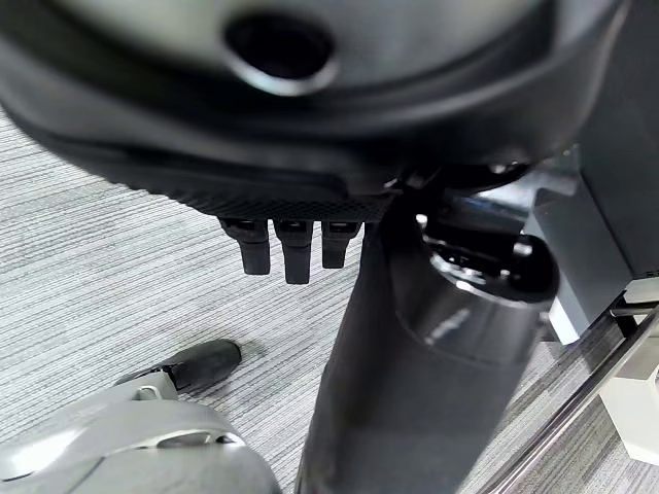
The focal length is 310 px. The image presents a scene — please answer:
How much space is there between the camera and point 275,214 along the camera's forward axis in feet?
0.275

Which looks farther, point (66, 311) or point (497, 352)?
point (66, 311)

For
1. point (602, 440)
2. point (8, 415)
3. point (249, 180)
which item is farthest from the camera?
point (602, 440)

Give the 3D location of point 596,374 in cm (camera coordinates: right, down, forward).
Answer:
(52.8, 24.0, 65.1)

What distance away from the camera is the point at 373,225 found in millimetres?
81

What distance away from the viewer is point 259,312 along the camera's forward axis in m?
0.593

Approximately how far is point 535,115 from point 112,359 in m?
0.645

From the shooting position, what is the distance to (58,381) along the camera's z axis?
0.489m

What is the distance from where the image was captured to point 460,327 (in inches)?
2.42

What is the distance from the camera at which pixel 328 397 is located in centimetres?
9.1

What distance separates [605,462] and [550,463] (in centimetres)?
25.7

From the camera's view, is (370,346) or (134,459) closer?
(370,346)

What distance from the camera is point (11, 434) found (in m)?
0.458

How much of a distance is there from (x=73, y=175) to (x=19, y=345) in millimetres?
287

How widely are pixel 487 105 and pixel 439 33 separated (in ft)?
0.045

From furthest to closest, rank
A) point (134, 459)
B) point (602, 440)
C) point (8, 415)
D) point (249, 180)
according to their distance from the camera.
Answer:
point (602, 440)
point (8, 415)
point (134, 459)
point (249, 180)

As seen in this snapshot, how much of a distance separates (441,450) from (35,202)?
70.5cm

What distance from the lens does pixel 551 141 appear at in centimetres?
5.7

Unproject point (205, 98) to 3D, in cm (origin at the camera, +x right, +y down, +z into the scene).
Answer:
(-2.1, -2.4, 4.7)

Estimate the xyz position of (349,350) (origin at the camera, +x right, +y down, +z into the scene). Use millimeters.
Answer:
(1, 24, 80)

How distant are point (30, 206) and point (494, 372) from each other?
28.13 inches

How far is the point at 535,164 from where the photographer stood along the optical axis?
0.202 ft

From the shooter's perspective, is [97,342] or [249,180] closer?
[249,180]
